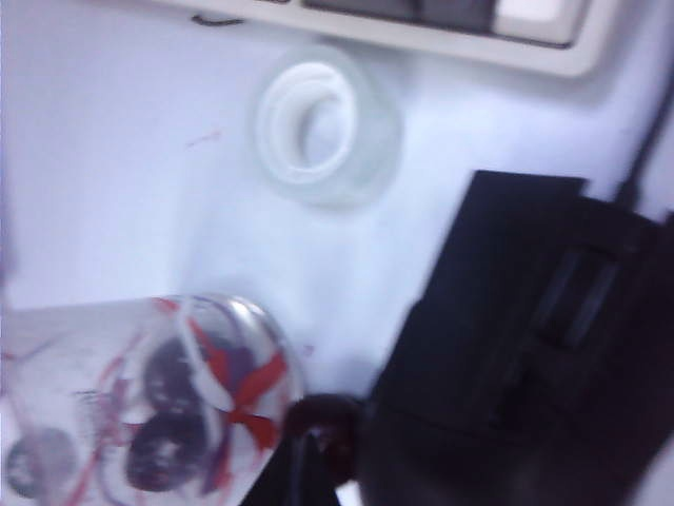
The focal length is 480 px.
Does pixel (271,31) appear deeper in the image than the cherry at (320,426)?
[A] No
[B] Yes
[B]
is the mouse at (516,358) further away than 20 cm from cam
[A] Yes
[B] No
[B]
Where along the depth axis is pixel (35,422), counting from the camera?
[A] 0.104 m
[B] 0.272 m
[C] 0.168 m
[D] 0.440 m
[A]
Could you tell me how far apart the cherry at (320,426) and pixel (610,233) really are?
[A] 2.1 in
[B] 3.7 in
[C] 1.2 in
[B]
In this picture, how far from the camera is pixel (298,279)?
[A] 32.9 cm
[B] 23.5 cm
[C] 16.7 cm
[C]
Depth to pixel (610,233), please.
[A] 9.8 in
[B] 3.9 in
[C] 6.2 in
[B]
